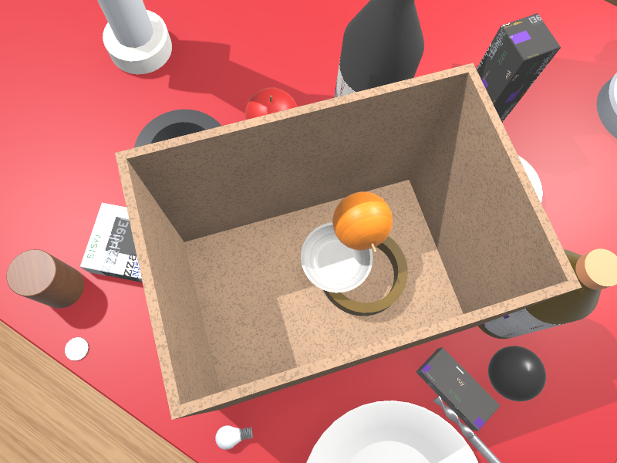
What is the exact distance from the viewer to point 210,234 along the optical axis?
0.58m

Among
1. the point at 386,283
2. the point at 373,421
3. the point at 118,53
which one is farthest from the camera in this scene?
the point at 118,53

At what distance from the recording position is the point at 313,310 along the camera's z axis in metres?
0.56

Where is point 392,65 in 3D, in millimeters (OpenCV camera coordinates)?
(75, -147, 441)

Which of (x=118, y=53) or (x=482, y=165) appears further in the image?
(x=118, y=53)

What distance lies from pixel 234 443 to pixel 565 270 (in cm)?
35.3

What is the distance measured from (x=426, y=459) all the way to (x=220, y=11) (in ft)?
2.05

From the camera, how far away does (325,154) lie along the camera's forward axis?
47.8 centimetres

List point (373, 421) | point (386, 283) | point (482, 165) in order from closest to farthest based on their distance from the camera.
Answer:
point (482, 165), point (373, 421), point (386, 283)

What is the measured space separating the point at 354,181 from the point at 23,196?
0.40m

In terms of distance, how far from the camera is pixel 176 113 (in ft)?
1.92

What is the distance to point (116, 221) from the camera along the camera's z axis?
22.16 inches

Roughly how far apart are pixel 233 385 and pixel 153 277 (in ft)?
0.75

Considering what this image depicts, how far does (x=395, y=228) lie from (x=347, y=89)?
0.611 ft

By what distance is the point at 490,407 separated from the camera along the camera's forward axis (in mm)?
520

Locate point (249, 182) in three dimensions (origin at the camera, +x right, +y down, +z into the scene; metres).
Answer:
(-0.058, -0.048, 0.484)

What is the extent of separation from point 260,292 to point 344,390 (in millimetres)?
143

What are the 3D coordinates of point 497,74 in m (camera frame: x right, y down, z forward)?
(0.197, -0.163, 0.515)

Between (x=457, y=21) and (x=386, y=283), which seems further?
(x=457, y=21)

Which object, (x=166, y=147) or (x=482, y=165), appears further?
(x=482, y=165)

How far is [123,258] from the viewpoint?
0.55 m

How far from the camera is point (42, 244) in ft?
1.90

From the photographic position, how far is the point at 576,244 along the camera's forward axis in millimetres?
603
